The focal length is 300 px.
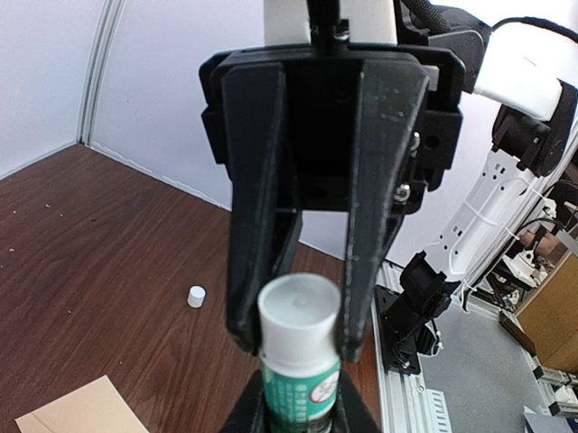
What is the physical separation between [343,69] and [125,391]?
321 mm

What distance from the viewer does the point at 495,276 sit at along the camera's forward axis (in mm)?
1061

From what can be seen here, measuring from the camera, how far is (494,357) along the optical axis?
53.5cm

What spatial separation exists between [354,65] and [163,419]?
1.042ft

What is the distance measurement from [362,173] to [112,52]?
2.385ft

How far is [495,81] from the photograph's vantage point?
198 mm

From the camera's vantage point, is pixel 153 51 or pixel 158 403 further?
pixel 153 51

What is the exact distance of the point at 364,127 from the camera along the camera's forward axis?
70 mm

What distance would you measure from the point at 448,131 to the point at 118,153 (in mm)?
712

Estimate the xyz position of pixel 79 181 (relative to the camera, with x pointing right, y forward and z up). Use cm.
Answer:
(-39.7, 45.7, 8.0)

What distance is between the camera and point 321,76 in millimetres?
87

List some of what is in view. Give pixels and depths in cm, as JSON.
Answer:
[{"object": "white cap", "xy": [299, 356], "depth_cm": 5.5}]

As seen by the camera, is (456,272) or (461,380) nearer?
(456,272)

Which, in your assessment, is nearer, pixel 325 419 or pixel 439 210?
pixel 325 419

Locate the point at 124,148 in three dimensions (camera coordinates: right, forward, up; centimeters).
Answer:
(-40.0, 61.3, 17.8)

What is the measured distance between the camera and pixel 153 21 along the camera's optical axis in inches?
19.18

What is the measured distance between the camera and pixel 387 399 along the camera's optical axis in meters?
0.36

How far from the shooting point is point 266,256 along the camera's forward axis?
0.07 m
